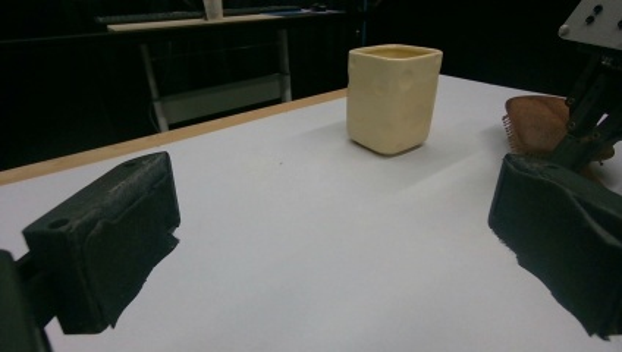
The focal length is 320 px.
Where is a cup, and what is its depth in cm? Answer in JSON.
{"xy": [393, 69], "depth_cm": 31.8}
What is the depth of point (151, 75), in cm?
149.3
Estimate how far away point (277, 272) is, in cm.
22.6
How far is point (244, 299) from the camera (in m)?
0.20
